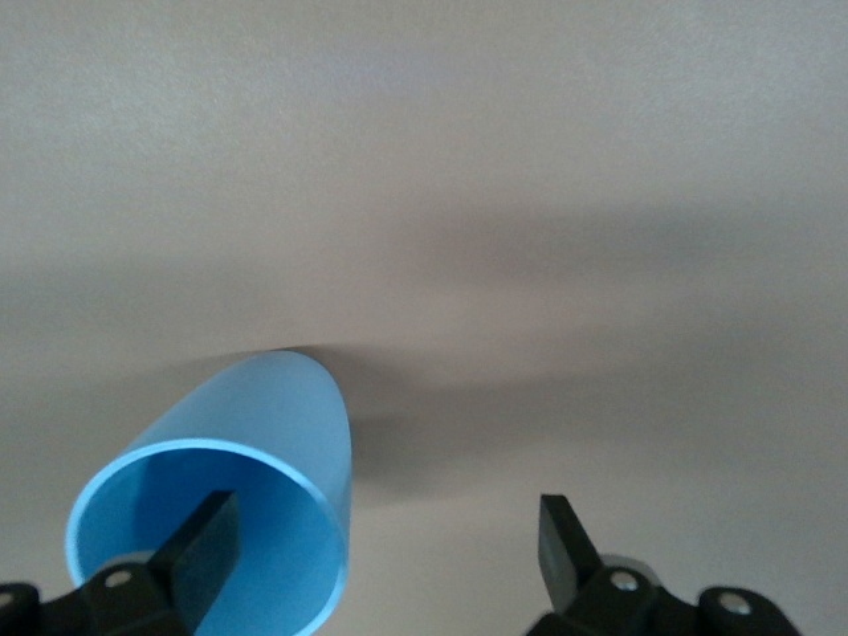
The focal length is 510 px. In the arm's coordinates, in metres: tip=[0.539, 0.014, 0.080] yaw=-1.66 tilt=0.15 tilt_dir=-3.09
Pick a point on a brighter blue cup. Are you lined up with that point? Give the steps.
Brighter blue cup: at (253, 424)
Going straight down, the gripper lands at: (398, 397)
Offset right in the image ≈ -0.041 m
Offset up in the image ≈ 0.030 m, ignoring height (the point only appears below the landing spot because of the viewpoint)
Image right, in the arm's axes = (cos(yaw), sin(yaw)) = (cos(-1.66), sin(-1.66)) = (-0.089, -0.996)
Image up, in the arm's axes = (-sin(yaw), cos(yaw)) = (0.996, -0.089)
Move = offset right × image right + offset up × image up = -0.041 × (-0.089, -0.996) + 0.030 × (0.996, -0.089) = (0.034, 0.038) m
New position = tip + move = (0.539, 0.014) + (0.034, 0.038) = (0.573, 0.052) m
Length of the move = √(0.034² + 0.038²) = 0.051 m
Lined up (within 0.02 m)? 0.051 ≥ 0.02, so no
